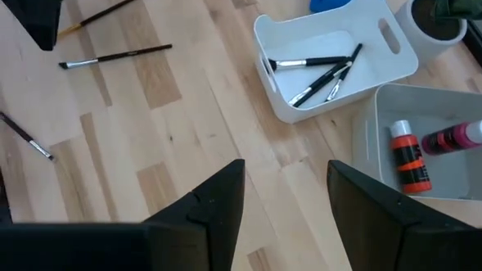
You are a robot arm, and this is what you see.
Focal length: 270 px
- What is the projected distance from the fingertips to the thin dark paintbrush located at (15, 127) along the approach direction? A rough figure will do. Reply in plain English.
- Still 217 mm.
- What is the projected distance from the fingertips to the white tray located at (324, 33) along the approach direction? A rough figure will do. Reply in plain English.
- Still 362 mm.
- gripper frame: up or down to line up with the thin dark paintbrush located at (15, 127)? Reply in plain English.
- Move the gripper down.
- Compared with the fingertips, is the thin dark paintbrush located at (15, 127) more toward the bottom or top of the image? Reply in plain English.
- The thin dark paintbrush located at (15, 127) is nearer the top of the image than the fingertips.
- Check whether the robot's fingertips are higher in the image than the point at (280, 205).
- Yes.
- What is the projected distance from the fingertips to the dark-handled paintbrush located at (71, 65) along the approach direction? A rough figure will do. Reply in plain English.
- Still 280 mm.
